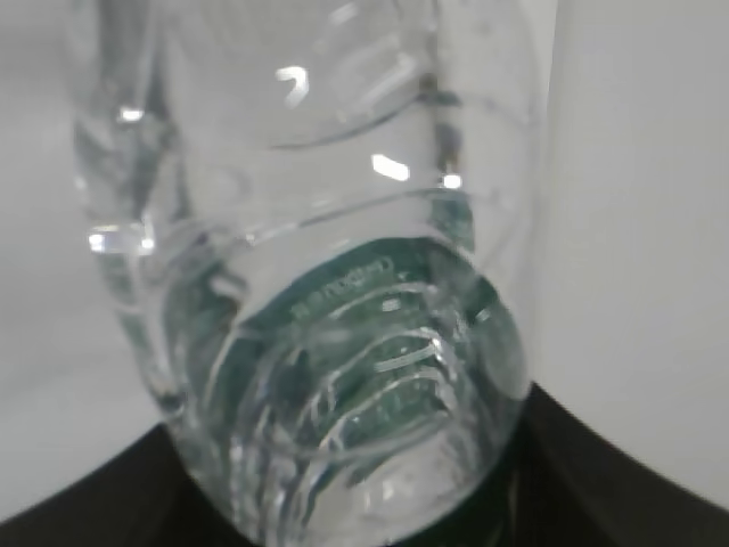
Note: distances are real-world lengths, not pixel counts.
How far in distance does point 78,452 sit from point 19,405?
3.8 cm

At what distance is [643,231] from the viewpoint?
1.026ft

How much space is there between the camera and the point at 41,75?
8.52 inches

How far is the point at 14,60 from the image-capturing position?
0.685 feet

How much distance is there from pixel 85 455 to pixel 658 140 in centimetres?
32.4

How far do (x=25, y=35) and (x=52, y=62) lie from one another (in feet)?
0.04

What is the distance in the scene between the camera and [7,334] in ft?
0.74

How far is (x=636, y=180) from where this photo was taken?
12.09 inches

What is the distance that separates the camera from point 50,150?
22.4 centimetres

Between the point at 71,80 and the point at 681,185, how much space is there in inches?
11.68

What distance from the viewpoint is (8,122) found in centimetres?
21.1

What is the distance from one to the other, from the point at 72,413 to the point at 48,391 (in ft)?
0.05

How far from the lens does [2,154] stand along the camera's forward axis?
0.21 meters

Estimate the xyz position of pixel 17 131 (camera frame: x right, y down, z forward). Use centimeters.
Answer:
(-13.3, -4.6, 21.5)

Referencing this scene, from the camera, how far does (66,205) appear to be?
0.23 m

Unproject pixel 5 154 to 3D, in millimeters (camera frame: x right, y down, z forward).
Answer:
(-136, -37, 212)

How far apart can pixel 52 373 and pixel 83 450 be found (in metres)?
0.04

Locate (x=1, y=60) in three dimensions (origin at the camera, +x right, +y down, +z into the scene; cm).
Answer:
(-13.4, -7.0, 20.6)
